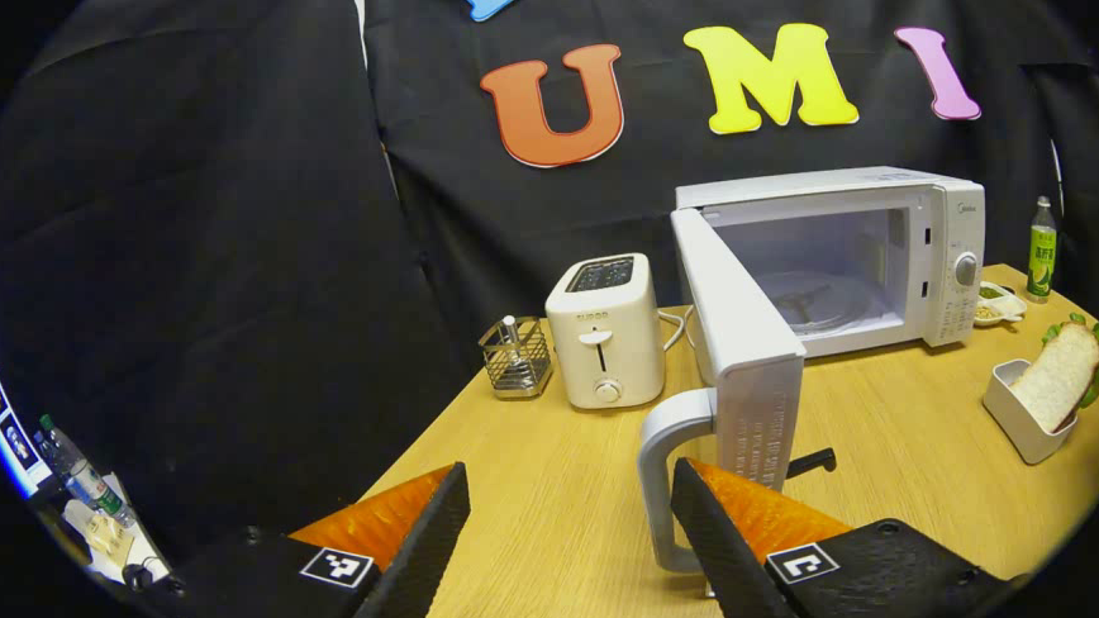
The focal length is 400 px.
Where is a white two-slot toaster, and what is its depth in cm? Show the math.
Position in the image: (600, 302)
Opposite edges: (554, 342), (657, 324)
Apparent size = √((657 − 554)² + (342 − 324)²) = 105 px
Actual size ≈ 11.7 cm
Depth = focal length × actual size ÷ apparent size = 400 × 11.7 ÷ 105 = 44.6 cm
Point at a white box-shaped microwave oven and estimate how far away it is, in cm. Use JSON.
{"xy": [854, 238], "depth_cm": 52.8}
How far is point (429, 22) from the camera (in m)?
0.691
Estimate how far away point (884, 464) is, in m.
0.261
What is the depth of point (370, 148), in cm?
71.8
